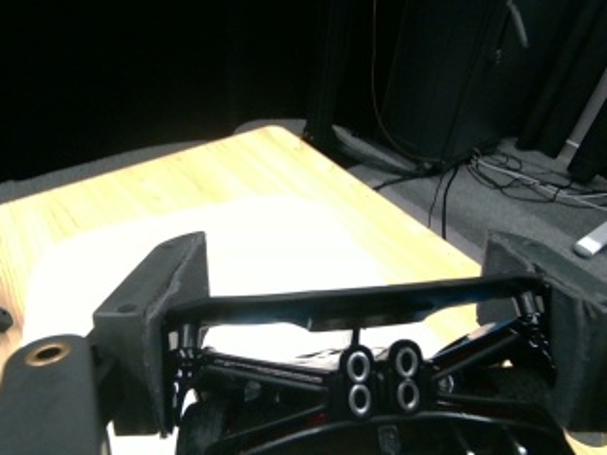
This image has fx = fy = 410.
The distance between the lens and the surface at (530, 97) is 1.87 m.
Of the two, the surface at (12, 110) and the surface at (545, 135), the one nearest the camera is the surface at (12, 110).
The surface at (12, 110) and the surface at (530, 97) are 2.08 m apart.
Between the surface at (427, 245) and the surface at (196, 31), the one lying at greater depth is the surface at (196, 31).
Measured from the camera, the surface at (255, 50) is 1.65 m away.
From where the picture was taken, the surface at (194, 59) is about 1.56 m away.
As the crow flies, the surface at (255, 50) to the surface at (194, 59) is 0.25 m.
